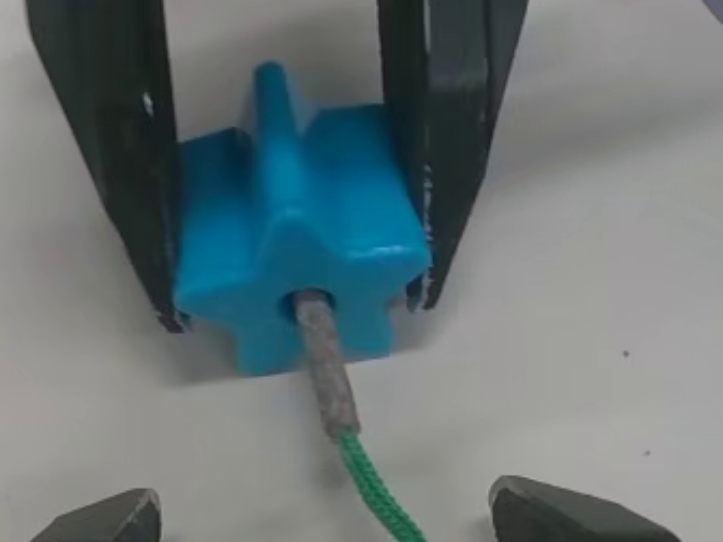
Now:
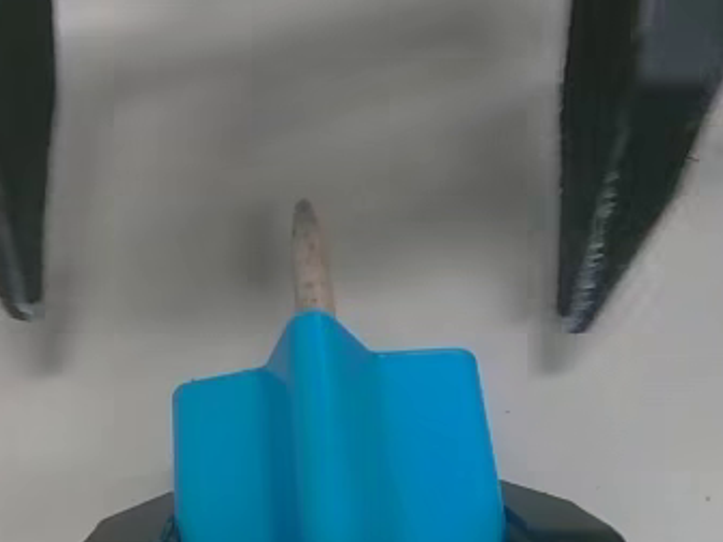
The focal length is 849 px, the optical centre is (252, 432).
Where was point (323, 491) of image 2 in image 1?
[275, 181]
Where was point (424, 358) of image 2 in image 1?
[352, 120]
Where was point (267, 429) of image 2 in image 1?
[236, 168]
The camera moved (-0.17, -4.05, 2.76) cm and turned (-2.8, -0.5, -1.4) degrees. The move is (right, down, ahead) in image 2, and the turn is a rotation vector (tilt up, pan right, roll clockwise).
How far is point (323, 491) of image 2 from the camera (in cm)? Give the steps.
In image 1: (275, 181)
Lens distortion: small
Corrected for the turn = (275, 181) rotated by (2.8, 0.5, 1.4) degrees = (290, 136)
Parallax in y = 136 - 491 = -355 px
Pixels from centre = 136 - 432 = -296 px
Depth = (focal length × move down - pixels from centre × move ahead) / parallax = (849 × (-4.05) - (-296) × 2.76) / (-355) = (-3438.45 - (-816.96)) / (-355) = -2621.49 / (-355) = 7.4 cm
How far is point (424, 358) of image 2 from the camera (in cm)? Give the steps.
In image 1: (352, 120)
Lens distortion: small
Corrected for the turn = (352, 120) rotated by (2.8, 0.5, 1.4) degrees = (370, 74)
Parallax in y = 74 - 358 = -284 px
Pixels from centre = 74 - 432 = -358 px
Depth = (focal length × move down - pixels from centre × move ahead) / parallax = (849 × (-4.05) - (-358) × 2.76) / (-284) = (-3438.45 - (-988.08)) / (-284) = -2450.37 / (-284) = 8.6 cm
